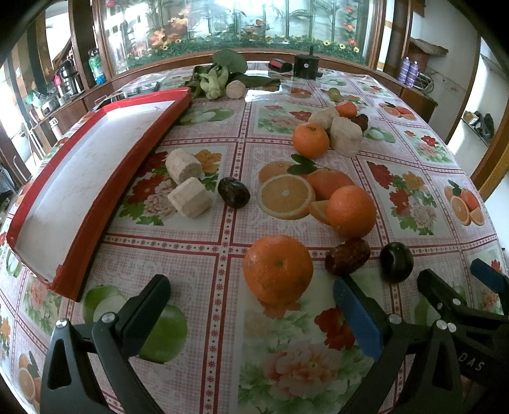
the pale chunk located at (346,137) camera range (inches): 7
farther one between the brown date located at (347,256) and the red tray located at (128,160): red tray
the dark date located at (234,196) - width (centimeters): 2
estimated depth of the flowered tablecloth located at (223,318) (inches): 4
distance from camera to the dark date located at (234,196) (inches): 5
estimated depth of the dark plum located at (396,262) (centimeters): 10
